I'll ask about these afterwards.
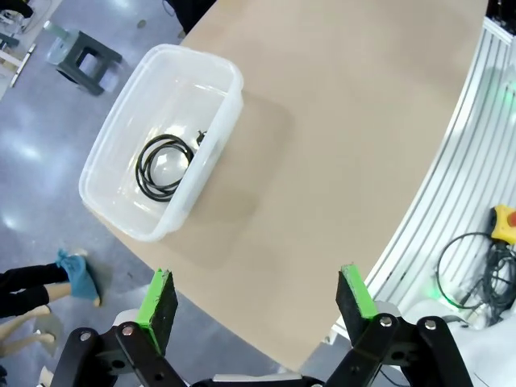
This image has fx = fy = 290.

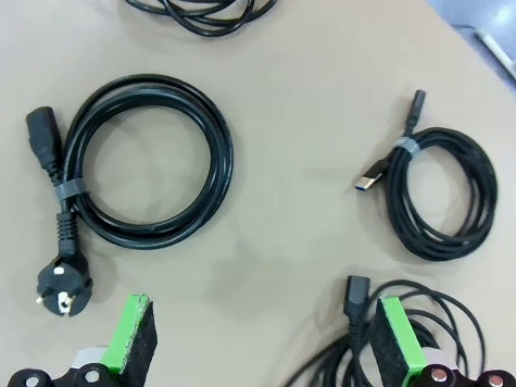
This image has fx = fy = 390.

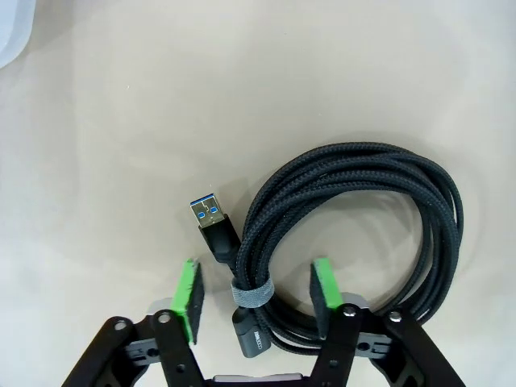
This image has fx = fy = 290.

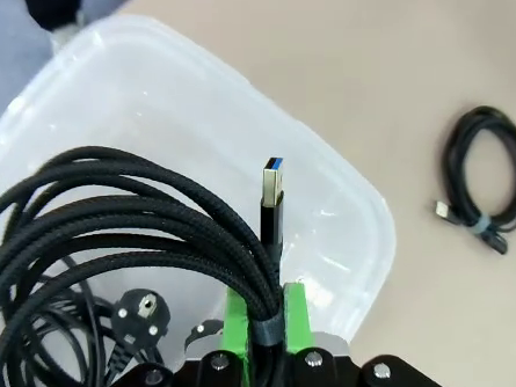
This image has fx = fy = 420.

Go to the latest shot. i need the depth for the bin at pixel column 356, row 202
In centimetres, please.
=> About 22.5 cm
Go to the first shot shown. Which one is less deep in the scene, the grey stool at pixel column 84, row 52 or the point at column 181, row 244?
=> The point at column 181, row 244
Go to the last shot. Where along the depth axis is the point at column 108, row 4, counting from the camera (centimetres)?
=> About 115.5 cm
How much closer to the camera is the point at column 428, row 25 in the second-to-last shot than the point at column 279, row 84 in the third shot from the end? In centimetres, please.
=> 19.9 cm
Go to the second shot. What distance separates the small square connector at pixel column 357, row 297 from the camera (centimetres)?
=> About 28.5 cm
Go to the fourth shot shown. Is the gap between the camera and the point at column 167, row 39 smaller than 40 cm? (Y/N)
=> Y
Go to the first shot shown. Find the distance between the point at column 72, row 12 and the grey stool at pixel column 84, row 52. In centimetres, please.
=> About 109.7 cm
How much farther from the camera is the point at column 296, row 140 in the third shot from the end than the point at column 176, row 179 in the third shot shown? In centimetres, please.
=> 17.0 cm
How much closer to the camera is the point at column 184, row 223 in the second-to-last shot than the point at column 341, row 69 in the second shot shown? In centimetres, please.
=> 18.3 cm
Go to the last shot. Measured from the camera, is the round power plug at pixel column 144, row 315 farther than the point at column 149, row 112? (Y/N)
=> N
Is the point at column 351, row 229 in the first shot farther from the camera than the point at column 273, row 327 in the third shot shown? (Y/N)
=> Y
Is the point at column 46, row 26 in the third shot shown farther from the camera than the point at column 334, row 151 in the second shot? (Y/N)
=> N
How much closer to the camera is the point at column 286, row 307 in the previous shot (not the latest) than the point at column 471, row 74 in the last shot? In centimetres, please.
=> 23.4 cm
